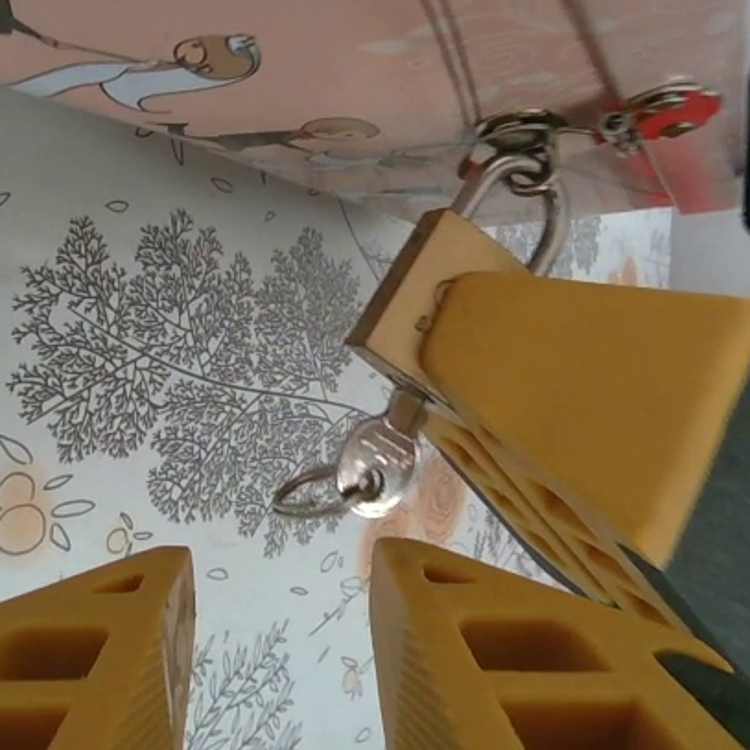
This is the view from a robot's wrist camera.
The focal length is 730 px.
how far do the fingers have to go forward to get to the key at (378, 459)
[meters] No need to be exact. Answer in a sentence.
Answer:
Measured along the approach axis, the fingertips are short of the key at (378, 459) by 0.02m.
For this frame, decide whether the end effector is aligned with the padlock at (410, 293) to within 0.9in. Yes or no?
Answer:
no
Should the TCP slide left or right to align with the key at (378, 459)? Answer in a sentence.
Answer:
Compared with the jaws, the key at (378, 459) is off to the right.
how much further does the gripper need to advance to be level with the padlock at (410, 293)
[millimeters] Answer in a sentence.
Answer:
Along where the gripper points, the separation between its tips and the padlock at (410, 293) is 26mm.
